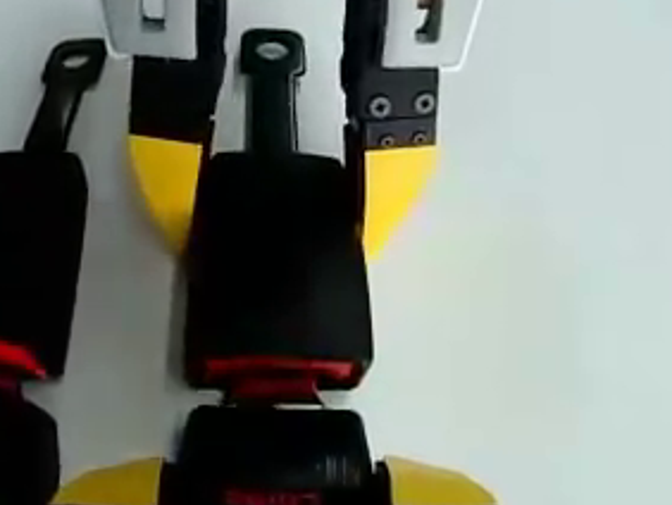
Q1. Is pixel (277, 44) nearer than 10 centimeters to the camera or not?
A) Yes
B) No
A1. B

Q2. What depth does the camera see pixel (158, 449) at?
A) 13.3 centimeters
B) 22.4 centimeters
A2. A

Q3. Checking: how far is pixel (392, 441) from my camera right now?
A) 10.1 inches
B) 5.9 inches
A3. B

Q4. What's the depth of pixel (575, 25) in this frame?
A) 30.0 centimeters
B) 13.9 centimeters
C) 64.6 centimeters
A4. A

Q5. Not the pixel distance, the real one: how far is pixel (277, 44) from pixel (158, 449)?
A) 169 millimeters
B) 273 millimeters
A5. A

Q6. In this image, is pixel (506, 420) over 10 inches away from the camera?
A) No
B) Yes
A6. A

